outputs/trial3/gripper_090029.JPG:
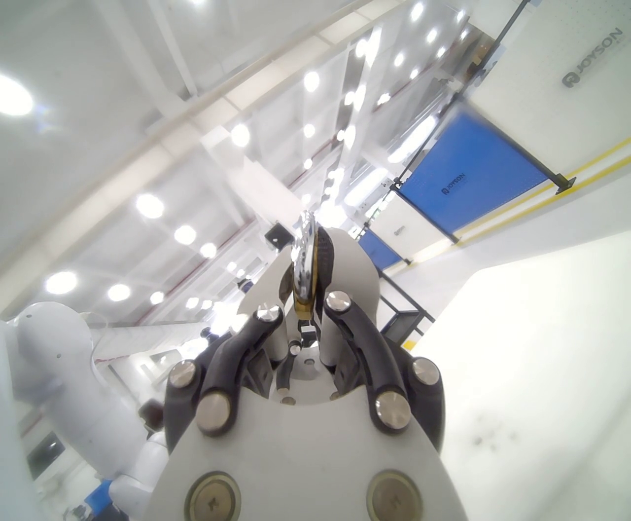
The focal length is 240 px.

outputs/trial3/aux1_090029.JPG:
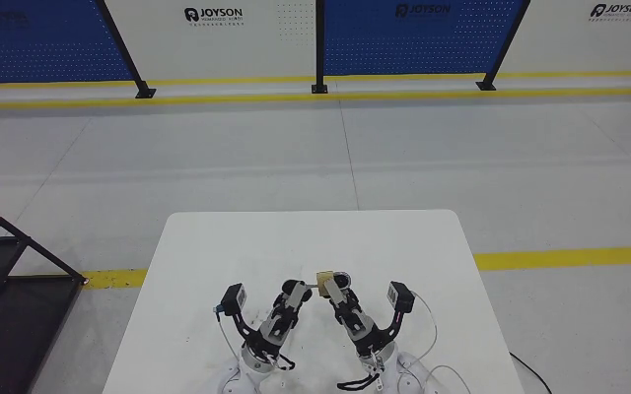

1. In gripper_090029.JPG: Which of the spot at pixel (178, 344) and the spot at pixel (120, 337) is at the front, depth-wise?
the spot at pixel (120, 337)
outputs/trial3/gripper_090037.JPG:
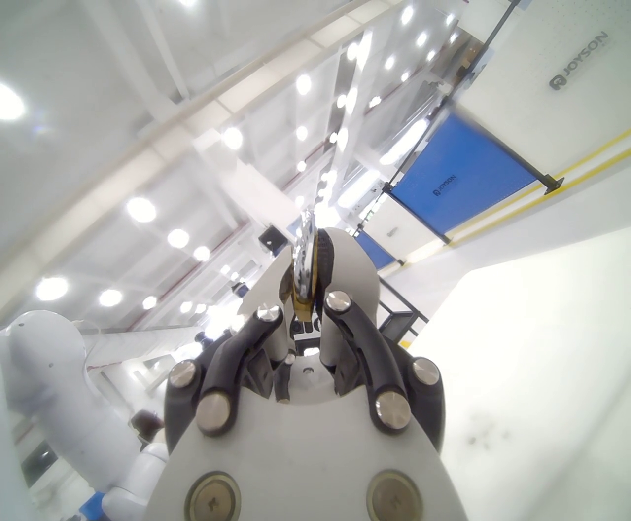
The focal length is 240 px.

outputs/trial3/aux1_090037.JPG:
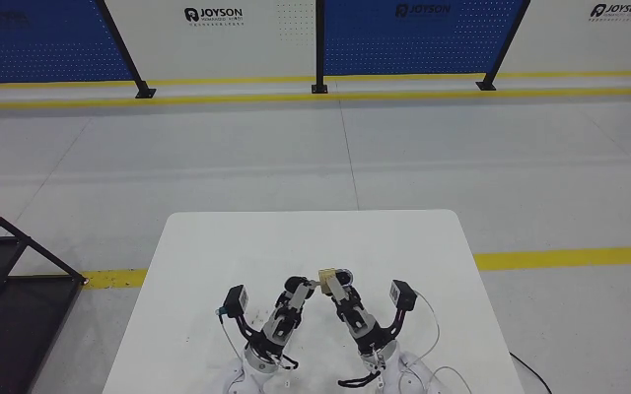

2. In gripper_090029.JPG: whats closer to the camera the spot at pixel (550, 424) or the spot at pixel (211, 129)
the spot at pixel (550, 424)
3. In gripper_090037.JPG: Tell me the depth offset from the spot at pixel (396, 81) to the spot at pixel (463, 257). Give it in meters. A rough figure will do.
about -2.2 m
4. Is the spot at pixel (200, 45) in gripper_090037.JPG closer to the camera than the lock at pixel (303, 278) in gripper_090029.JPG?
nope
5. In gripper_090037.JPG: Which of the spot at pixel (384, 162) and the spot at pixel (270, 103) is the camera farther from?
the spot at pixel (384, 162)
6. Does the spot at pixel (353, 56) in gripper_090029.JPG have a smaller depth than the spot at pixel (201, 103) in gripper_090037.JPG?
nope
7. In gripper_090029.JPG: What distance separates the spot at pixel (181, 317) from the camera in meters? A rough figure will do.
about 5.5 m
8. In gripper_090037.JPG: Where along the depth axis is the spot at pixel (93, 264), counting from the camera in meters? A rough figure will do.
about 3.0 m
